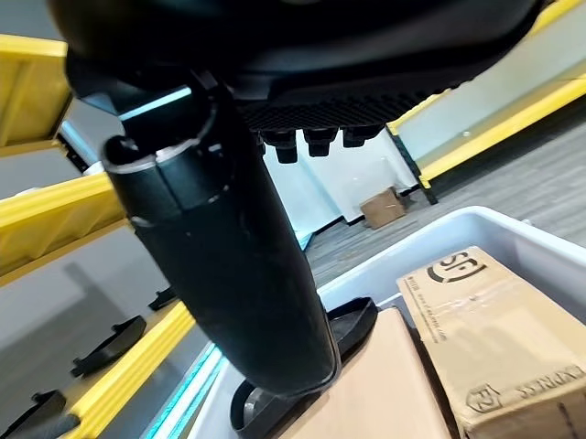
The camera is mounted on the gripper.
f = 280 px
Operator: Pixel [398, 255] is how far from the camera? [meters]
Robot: 0.413 m
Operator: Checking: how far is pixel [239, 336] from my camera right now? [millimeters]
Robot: 77 mm
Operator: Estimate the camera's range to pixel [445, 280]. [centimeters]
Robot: 33.8 cm
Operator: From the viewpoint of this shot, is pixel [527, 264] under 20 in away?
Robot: yes
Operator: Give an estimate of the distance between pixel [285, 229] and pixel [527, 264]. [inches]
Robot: 12.5 in
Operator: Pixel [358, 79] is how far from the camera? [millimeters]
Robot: 58 mm
